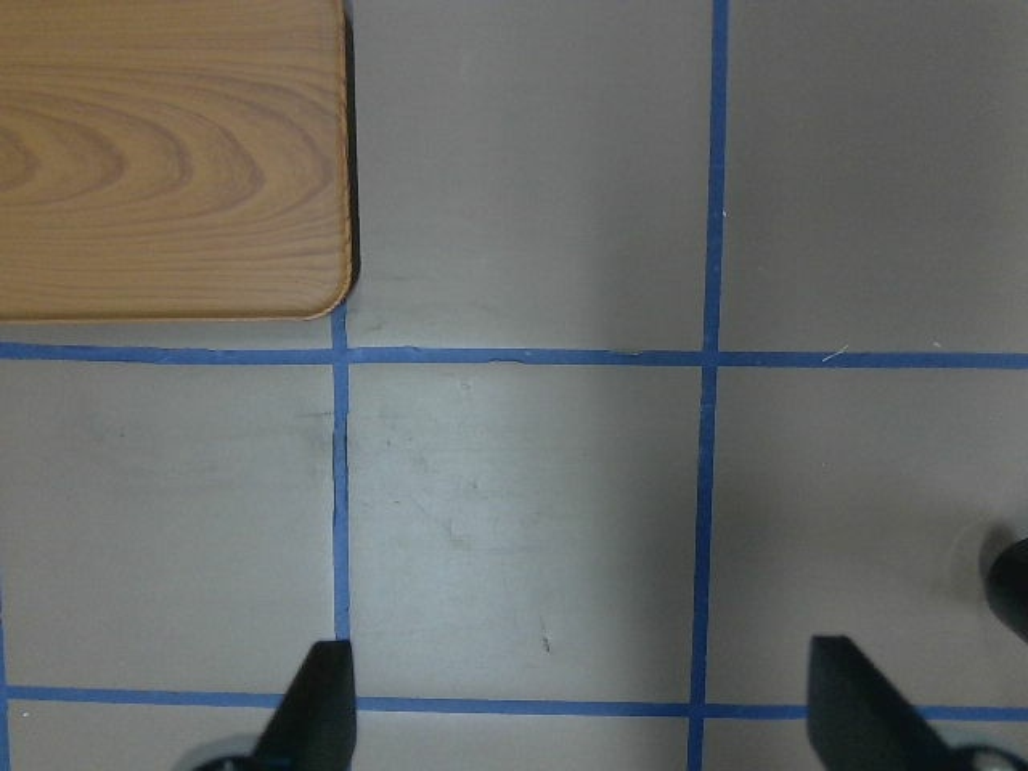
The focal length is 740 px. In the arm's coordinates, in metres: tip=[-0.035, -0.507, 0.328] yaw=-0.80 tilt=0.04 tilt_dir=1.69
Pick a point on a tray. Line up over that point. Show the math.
Tray: pixel (177, 172)
Spot straight below the gripper: (553, 434)
Gap right in the image: about -0.242 m
Gap up in the image: about 0.171 m
Image right, in the arm's axes = (cos(yaw), sin(yaw)) = (cos(-0.80), sin(-0.80)) = (0.697, -0.717)
Image up, in the arm's axes = (-sin(yaw), cos(yaw)) = (0.717, 0.697)
Move = gap right * image right + gap up * image up = -0.242 * (0.697, -0.717) + 0.171 * (0.717, 0.697) = (-0.046, 0.293) m
Target = tip + move = (-0.035, -0.507) + (-0.046, 0.293) = (-0.081, -0.214) m
Distance to move = sqrt((-0.046)^2 + 0.293^2) = 0.297 m
Lined up before the move (within 0.02 m)? 0.297 >= 0.02, so no
